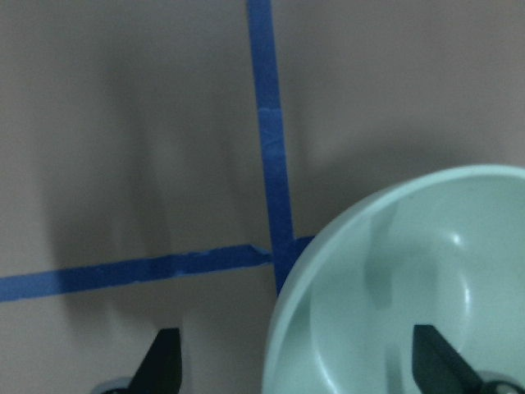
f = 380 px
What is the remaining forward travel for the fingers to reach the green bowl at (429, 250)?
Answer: Approx. 0.7cm
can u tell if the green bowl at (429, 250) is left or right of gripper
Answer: Right
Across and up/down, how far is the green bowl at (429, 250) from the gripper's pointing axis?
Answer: Right 5.8cm; up 3.5cm
